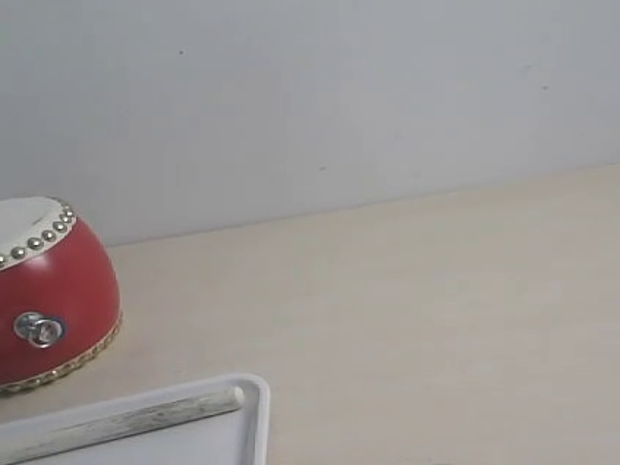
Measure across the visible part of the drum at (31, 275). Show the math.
Actual span: about 13.9 cm
Edge pixels: (31, 197), (31, 387)
Apparent span = 387 - 197 = 190 px
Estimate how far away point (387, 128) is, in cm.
63.3
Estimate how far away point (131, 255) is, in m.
0.676
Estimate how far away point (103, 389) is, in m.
0.499
